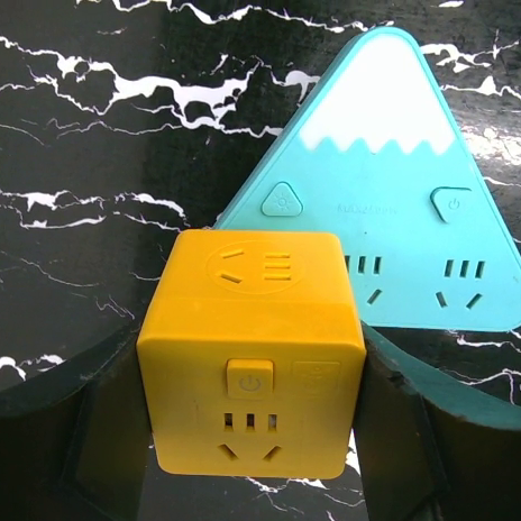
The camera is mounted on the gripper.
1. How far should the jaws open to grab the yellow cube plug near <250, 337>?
Probably around 5.8 centimeters.
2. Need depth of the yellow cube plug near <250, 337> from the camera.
11.0 centimeters from the camera.
